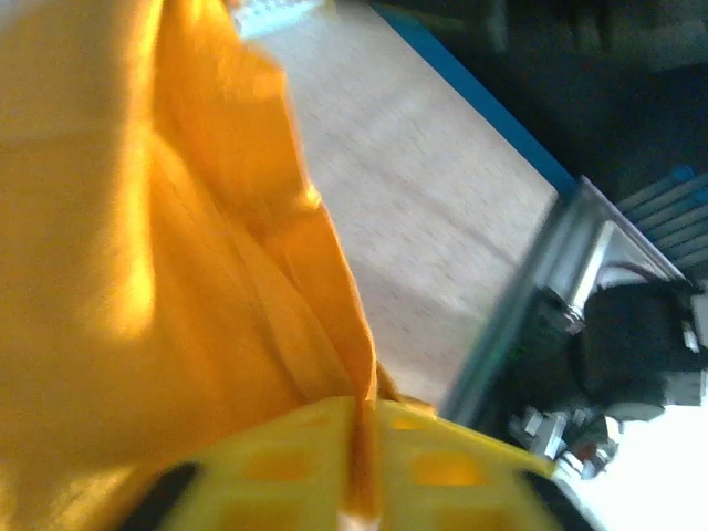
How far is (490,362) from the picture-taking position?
38.3 cm

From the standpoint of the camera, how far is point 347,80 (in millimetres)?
449

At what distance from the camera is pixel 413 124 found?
0.47 meters

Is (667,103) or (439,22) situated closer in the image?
(439,22)

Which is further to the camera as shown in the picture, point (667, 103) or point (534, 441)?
point (667, 103)

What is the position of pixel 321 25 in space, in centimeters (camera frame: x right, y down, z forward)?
(-3.5, -26.0, 46.5)

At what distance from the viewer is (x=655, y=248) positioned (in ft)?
1.88

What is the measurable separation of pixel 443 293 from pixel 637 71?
34.3 cm

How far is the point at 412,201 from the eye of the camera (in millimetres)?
419

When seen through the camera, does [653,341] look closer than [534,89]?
Yes

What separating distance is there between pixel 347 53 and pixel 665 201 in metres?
0.43

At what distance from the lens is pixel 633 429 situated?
16.84 inches

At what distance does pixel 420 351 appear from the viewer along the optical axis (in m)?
0.36

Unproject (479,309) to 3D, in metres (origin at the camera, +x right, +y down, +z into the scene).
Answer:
(0.117, 0.041, 0.402)

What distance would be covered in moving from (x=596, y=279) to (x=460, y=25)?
1.605ft

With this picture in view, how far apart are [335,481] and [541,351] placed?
14.04 inches

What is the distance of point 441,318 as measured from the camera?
37.9 centimetres
